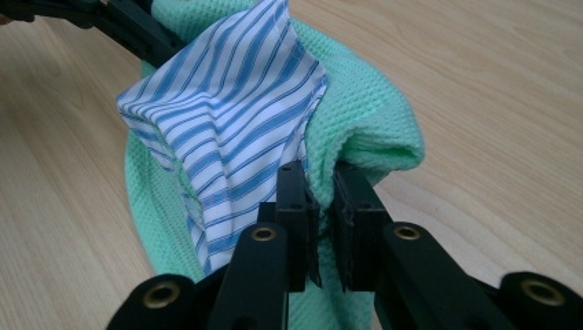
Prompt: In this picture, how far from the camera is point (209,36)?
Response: 11.4 centimeters.

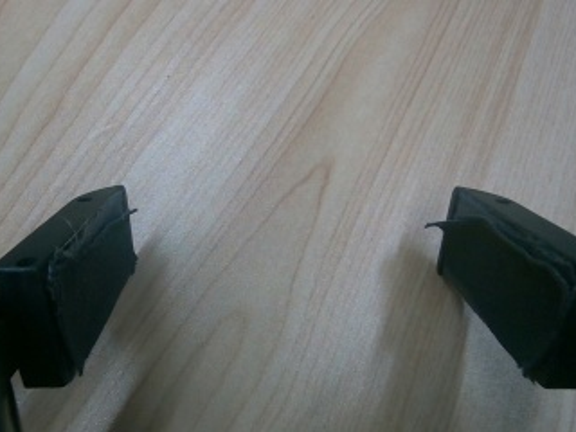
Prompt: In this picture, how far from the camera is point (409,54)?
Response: 13.7 centimeters.

